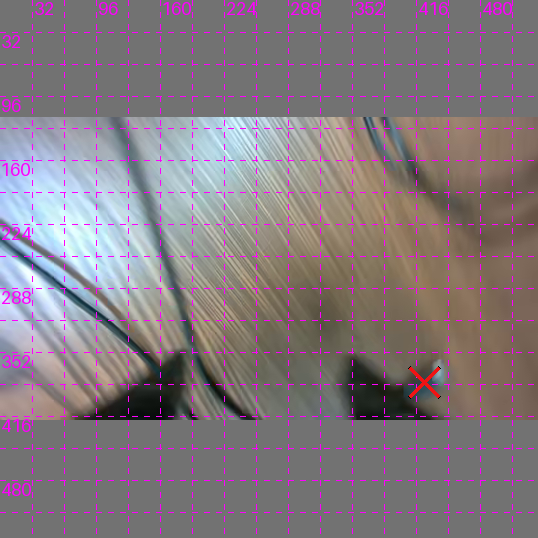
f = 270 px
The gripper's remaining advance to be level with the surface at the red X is 61 mm.
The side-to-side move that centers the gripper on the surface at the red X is 107 mm right.
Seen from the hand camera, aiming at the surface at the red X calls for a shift down.
